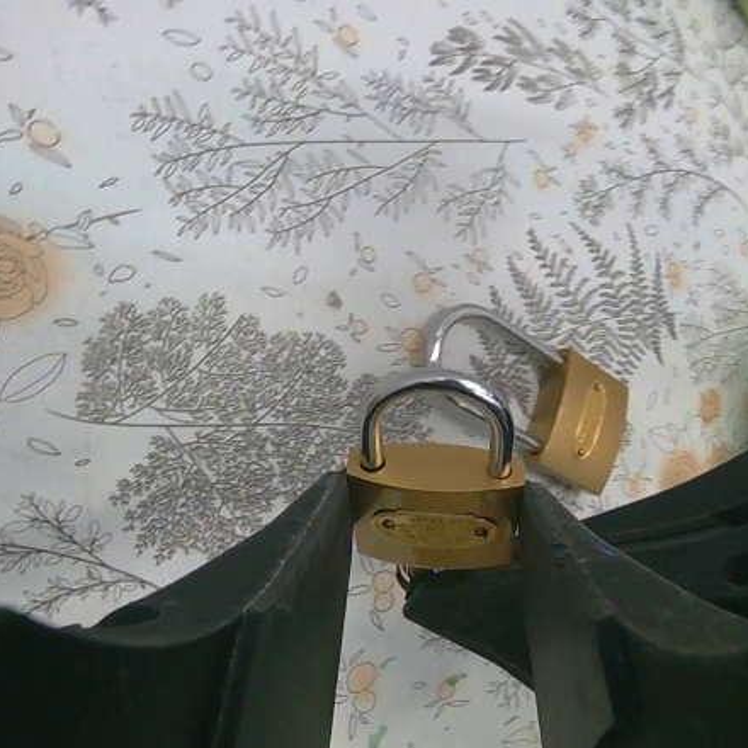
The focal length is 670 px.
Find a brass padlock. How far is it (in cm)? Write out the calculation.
Position in the image: (434, 505)
Endpoints: (347, 469), (524, 469)
Size in the image = 524 - 347 = 177 px
Real size: about 3.7 cm
Distance from the camera = focal length * real size / size in the image = 670 * 3.7 / 177 = 14.0 cm
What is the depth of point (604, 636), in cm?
6.9
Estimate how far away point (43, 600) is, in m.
0.192
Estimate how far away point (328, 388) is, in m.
0.247
